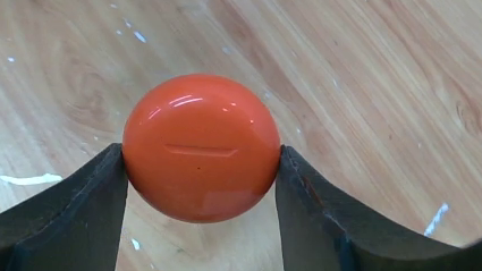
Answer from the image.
- the round orange case width (real): 47 millimeters
- the round orange case z-depth: 128 millimeters
